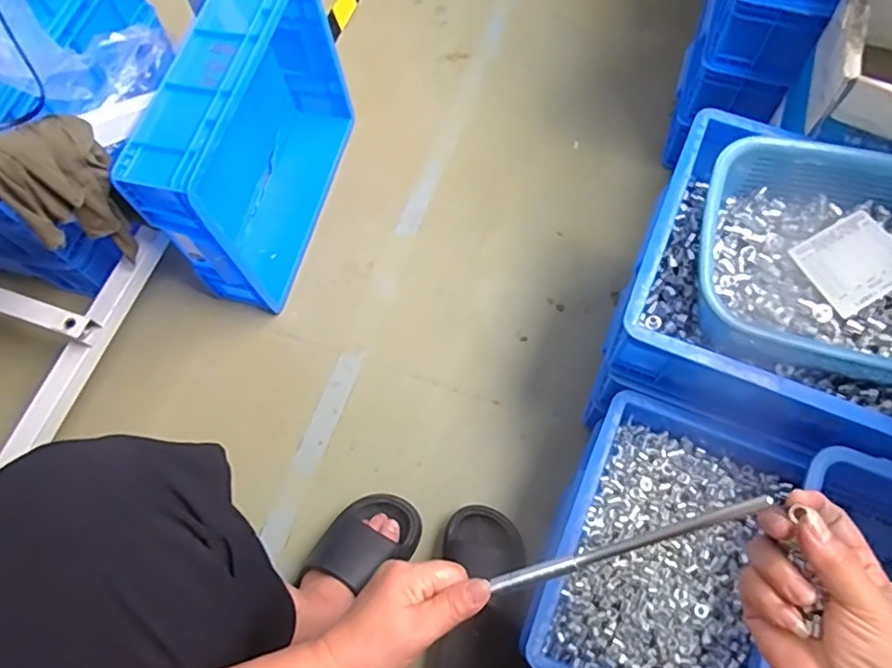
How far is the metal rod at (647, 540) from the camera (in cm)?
37.8
